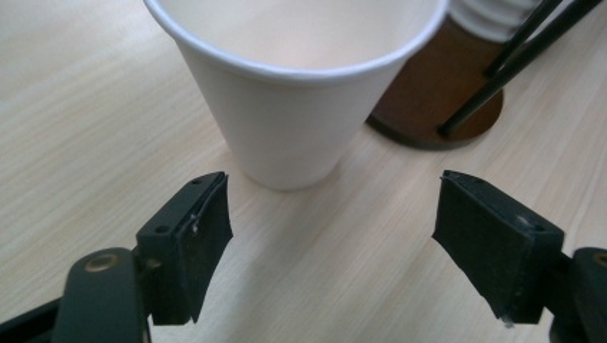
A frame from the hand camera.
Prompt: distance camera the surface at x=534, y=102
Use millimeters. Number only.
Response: 219

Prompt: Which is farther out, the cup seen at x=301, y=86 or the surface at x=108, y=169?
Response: surface at x=108, y=169

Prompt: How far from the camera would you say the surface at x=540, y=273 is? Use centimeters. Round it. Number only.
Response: 7

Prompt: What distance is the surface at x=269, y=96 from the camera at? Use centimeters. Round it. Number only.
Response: 8

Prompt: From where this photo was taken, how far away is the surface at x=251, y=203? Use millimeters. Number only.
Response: 168

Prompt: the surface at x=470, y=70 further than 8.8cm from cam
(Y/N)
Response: Y

